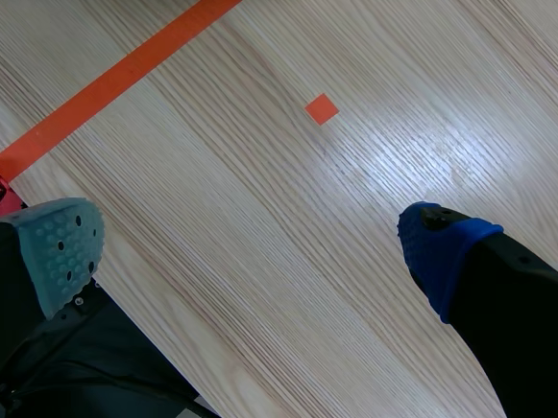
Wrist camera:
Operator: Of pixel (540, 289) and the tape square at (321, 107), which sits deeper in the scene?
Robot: The tape square at (321, 107), by depth.
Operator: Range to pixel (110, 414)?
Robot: The depth is 440 mm.
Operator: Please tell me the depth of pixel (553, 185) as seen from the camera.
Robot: The camera is 312 mm from pixel (553, 185).
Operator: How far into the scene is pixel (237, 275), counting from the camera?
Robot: It's 278 mm away.
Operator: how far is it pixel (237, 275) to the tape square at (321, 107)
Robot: It comes to 145 mm.
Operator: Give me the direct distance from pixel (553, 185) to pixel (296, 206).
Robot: Around 224 mm, point to point.
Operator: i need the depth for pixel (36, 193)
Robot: 266 mm from the camera.
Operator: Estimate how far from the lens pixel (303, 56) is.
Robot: Around 296 mm.
